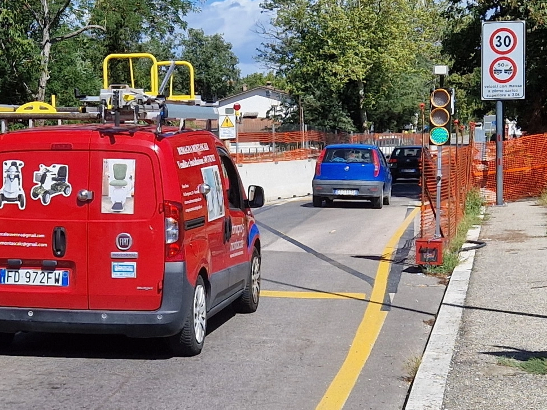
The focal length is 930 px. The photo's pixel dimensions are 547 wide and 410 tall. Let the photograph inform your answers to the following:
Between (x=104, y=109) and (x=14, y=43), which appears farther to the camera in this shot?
(x=14, y=43)

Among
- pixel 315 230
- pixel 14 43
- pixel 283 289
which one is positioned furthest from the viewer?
pixel 14 43

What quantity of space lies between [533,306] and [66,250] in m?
4.79

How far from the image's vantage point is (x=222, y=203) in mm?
8630

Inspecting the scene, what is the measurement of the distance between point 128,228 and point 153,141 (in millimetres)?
712

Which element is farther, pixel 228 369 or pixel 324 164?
pixel 324 164

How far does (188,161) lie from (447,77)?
23052mm

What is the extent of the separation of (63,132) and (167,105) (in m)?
1.28

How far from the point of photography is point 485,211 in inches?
829

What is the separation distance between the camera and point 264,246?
16036mm

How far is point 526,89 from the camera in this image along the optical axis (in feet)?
92.5

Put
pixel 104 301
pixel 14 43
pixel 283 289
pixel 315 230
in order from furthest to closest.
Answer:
pixel 14 43
pixel 315 230
pixel 283 289
pixel 104 301

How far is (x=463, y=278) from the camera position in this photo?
1149 cm

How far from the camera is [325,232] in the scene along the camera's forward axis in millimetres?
18546

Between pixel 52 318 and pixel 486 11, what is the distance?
22.4 metres

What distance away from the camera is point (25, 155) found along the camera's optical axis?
24.0 ft

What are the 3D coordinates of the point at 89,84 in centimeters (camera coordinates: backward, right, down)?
(-4037, -800, -526)

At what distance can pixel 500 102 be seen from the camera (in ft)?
74.5

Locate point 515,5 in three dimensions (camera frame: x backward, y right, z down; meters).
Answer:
(-25.24, 6.48, -5.34)

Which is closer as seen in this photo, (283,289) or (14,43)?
(283,289)

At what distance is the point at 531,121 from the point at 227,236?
22446 millimetres

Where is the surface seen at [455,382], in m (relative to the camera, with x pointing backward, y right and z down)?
(-6.56, 1.27, 1.24)

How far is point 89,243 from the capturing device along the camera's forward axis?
7.25 metres
